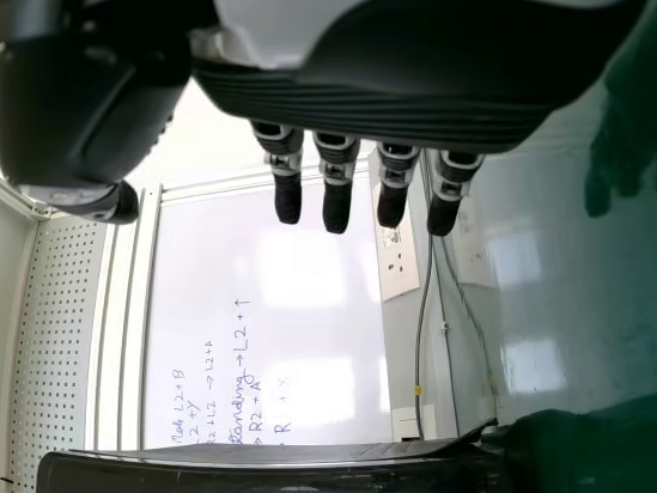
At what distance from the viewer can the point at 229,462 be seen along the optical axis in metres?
0.20

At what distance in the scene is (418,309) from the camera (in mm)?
696

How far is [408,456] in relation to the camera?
0.19 meters

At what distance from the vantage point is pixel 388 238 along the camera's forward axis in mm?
768

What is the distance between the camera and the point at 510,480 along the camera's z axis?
0.548 ft

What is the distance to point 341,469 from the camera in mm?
186

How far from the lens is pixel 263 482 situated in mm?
184
